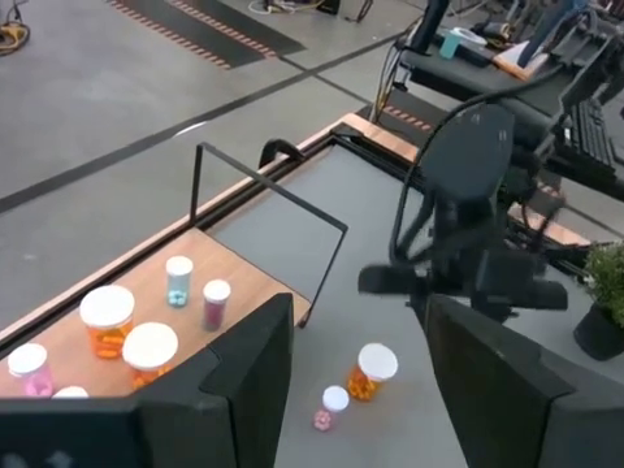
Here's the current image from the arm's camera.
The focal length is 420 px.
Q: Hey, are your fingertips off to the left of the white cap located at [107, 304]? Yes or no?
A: no
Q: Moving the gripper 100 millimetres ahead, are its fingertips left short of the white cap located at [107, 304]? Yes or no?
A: yes
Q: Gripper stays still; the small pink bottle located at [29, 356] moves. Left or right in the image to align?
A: right
